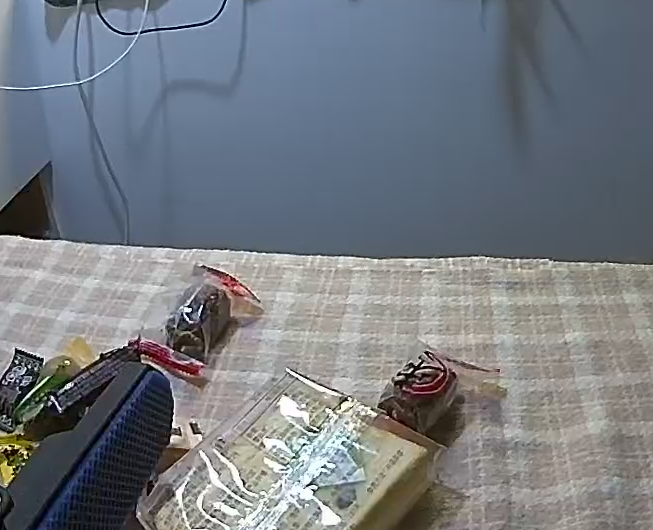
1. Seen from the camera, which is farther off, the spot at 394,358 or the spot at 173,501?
Between the spot at 394,358 and the spot at 173,501, the one lying at greater depth is the spot at 394,358.
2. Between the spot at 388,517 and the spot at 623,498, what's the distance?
The Euclidean distance from the spot at 388,517 to the spot at 623,498 measures 11.7 centimeters.
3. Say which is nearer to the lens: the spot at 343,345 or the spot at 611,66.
The spot at 343,345 and the spot at 611,66 differ in depth, and the closer of them is the spot at 343,345.
